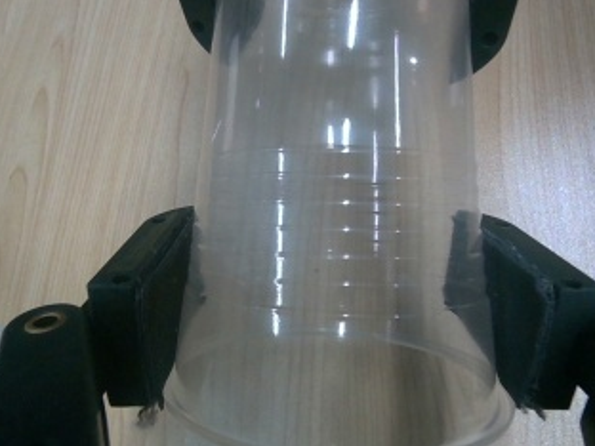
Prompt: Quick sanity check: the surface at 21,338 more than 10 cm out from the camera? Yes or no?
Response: no

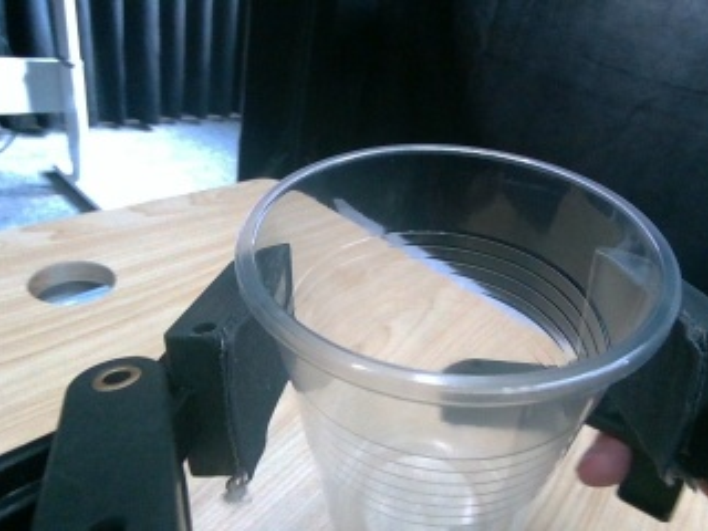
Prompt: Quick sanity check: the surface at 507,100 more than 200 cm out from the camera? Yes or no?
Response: no

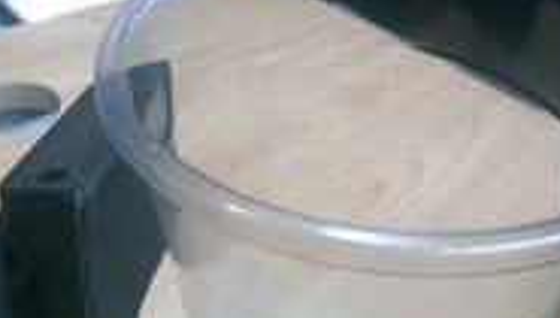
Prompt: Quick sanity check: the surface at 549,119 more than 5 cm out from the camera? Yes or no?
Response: yes

